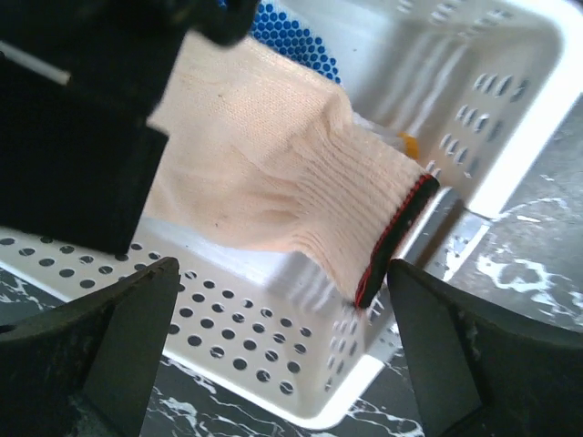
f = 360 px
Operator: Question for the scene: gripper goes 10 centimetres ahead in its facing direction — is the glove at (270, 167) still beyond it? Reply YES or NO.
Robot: NO
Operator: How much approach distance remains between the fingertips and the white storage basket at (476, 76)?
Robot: 8.2 centimetres
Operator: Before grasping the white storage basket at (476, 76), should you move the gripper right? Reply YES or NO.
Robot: YES
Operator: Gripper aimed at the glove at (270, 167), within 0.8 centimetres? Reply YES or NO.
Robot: NO
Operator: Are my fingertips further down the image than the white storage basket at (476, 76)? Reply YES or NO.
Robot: YES
